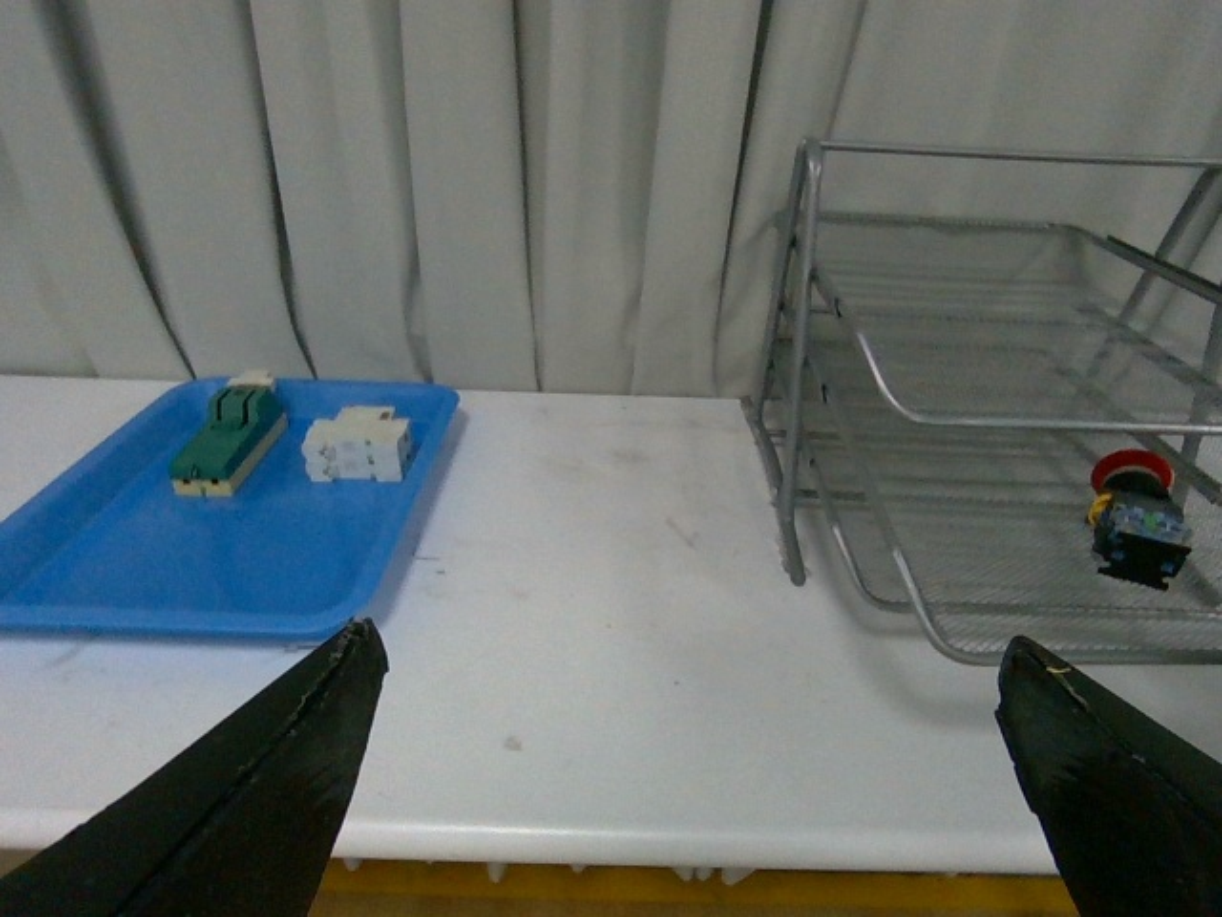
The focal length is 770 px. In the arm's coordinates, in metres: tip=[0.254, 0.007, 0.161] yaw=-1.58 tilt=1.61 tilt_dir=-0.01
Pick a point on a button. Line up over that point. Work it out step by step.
Button: at (1140, 518)
Going straight down, the gripper lands: below the image
Offset right in the image ≈ 0.259 m
Offset up in the image ≈ 0.240 m
Image right, in the arm's axes = (cos(yaw), sin(yaw)) = (cos(-1.58), sin(-1.58)) = (-0.009, -1.000)
Image up, in the arm's axes = (-sin(yaw), cos(yaw)) = (1.000, -0.009)
Move = offset right × image right + offset up × image up = 0.259 × (-0.009, -1.000) + 0.240 × (1.000, -0.009) = (0.238, -0.261) m
New position = tip + move = (0.254, 0.007) + (0.238, -0.261) = (0.492, -0.254) m
Length of the move = √(0.238² + (-0.261)²) = 0.353 m
Lined up before the move (within 0.02 m)? 0.353 ≥ 0.02, so no
